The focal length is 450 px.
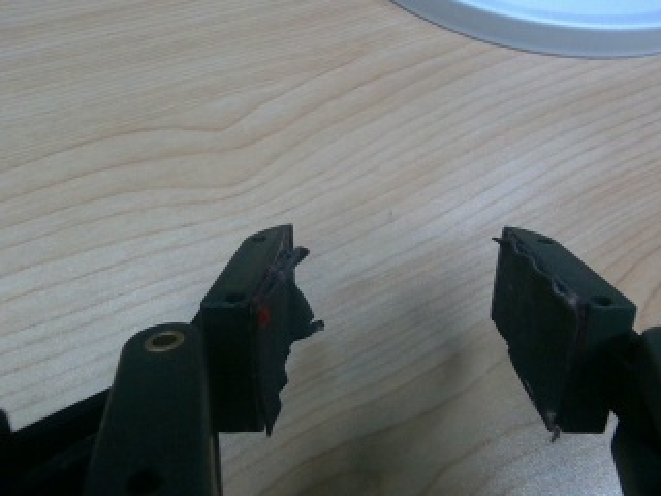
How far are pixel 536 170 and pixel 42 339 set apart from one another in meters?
0.155

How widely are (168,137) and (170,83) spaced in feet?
0.090

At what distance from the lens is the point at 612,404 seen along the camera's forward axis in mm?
70

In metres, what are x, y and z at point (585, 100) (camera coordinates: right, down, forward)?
(0.096, -0.056, 0.163)

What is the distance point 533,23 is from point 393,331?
13.7 centimetres

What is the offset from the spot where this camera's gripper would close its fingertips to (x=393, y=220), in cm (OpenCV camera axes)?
(0.4, -1.6, 2.5)

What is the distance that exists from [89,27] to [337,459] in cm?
19.0

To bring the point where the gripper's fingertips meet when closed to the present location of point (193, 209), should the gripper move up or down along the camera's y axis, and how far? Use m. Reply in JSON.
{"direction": "up", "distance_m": 0.019}

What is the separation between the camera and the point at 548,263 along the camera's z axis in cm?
8.1

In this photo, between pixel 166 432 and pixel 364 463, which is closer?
pixel 166 432

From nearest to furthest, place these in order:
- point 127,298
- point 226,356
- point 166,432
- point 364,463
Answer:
point 166,432 < point 226,356 < point 364,463 < point 127,298

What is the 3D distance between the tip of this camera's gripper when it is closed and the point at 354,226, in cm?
3.0

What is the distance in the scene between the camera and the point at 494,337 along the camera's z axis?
4.69 inches

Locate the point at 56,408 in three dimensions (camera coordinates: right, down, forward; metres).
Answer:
(-0.067, 0.039, 0.113)

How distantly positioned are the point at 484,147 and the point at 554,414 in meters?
0.101

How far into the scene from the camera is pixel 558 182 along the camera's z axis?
0.144 meters

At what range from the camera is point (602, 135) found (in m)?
0.154

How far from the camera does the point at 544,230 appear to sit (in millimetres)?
135

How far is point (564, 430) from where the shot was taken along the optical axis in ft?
0.245

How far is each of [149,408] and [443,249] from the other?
96 mm

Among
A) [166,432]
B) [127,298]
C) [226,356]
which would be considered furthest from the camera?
[127,298]

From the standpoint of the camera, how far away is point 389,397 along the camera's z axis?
0.112m

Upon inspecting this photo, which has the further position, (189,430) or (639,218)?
(639,218)

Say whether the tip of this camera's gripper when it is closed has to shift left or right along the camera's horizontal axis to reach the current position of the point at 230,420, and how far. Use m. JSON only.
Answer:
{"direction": "left", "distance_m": 0.033}

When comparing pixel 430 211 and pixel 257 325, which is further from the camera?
pixel 430 211

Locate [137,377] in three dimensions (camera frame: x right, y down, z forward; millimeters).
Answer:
(-26, 18, 62)

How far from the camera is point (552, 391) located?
7.6 centimetres
